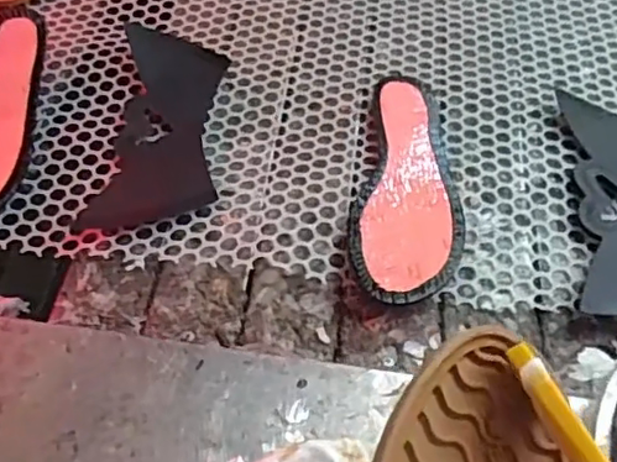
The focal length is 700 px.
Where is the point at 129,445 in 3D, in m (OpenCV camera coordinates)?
(-0.100, 0.120, 0.383)

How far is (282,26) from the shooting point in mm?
666

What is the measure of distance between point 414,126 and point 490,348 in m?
0.321

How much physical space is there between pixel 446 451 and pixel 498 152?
36.2cm

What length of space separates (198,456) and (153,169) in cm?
24.7

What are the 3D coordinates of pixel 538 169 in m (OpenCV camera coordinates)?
(0.178, -0.047, 0.566)

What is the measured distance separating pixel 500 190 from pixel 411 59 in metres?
0.163

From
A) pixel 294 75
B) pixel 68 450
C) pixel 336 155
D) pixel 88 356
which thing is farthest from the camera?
pixel 294 75

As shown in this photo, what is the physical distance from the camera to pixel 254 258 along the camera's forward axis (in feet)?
1.619

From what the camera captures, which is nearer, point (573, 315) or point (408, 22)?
point (573, 315)

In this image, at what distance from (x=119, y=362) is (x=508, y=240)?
29.0 cm

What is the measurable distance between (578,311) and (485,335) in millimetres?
244

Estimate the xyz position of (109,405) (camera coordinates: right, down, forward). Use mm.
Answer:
(-115, 101, 396)

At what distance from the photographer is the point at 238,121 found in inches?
23.18

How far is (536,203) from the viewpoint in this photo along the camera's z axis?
0.547m

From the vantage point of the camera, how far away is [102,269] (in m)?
0.487

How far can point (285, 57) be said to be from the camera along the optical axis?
63.9 centimetres

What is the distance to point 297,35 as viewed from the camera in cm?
66.0

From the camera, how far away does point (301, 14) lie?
677mm

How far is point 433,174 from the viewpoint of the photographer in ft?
1.742

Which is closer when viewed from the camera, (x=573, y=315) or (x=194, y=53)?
(x=573, y=315)

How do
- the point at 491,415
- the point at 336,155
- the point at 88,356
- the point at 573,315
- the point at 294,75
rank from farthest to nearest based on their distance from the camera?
1. the point at 294,75
2. the point at 336,155
3. the point at 573,315
4. the point at 88,356
5. the point at 491,415

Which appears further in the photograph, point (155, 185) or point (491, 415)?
point (155, 185)
